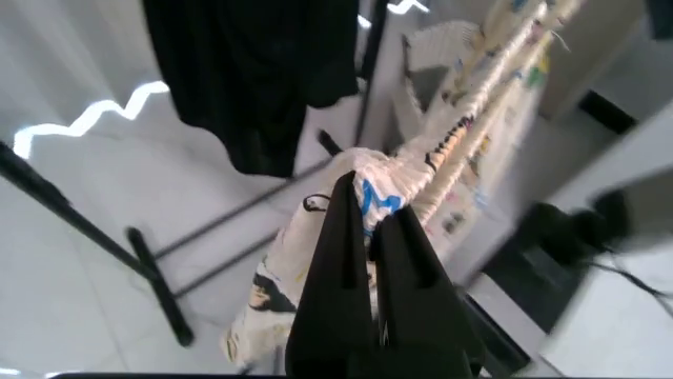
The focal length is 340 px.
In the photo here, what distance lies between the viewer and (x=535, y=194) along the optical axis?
1279 millimetres

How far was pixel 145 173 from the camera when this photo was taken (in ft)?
3.789

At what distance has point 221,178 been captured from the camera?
1.174 m

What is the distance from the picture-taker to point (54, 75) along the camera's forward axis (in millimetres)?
1065

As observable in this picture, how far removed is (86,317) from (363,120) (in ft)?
3.062

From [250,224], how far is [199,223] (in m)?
0.161

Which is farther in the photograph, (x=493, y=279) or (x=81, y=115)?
(x=81, y=115)

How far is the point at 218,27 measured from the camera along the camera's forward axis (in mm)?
517

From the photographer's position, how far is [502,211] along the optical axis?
4.021 feet

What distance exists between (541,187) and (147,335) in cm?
140.7

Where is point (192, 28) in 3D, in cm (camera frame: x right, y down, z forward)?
(-22.0, -25.8, 53.4)

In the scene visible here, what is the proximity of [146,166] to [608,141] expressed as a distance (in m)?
1.853

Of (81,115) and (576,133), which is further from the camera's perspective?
(576,133)

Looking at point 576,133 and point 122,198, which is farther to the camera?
point 576,133

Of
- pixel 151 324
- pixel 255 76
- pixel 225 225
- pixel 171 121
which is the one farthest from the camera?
pixel 171 121

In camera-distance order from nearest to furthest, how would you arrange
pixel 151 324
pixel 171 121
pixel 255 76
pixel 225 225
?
pixel 255 76 → pixel 151 324 → pixel 225 225 → pixel 171 121

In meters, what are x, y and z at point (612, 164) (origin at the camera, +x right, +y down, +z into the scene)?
(0.693, -0.070, 0.838)

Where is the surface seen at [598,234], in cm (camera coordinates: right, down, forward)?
(39.8, 6.2, 50.7)

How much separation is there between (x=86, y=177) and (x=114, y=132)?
19.3cm

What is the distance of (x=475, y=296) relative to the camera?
1.794ft

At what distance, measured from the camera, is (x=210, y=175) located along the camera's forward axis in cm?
117.7

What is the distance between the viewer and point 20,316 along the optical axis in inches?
35.69

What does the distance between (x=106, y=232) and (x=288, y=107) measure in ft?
2.595
